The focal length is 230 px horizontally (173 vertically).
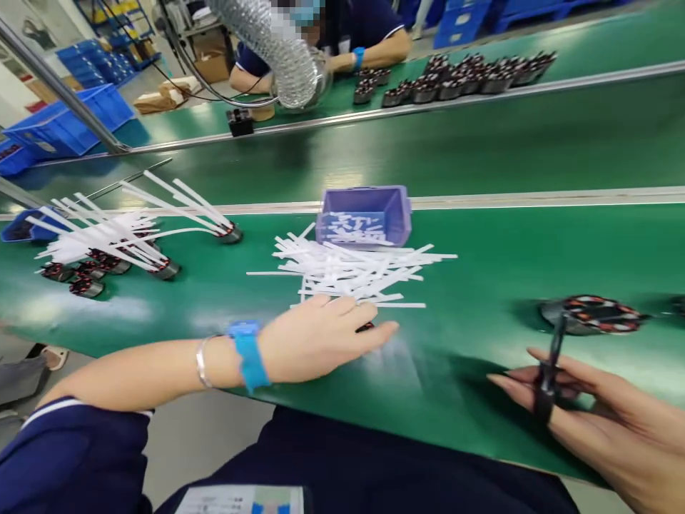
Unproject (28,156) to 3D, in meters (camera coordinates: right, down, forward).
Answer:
(-1.343, -0.620, 0.550)

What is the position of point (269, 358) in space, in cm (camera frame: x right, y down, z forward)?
(-5.9, 11.5, 18.6)

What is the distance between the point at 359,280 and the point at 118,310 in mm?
426

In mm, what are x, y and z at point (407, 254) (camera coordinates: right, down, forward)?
(85, -6, 397)

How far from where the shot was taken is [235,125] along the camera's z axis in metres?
0.614

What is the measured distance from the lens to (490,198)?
19.56 inches

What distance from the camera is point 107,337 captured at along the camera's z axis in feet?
0.911

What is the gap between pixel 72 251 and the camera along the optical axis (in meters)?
0.321

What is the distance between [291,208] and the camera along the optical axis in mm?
448

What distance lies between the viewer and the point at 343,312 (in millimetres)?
236

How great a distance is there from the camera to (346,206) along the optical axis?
44.1cm

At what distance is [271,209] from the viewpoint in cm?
43.6

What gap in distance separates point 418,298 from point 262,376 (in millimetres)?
248

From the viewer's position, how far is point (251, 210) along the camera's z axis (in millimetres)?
421

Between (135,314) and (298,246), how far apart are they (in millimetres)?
344
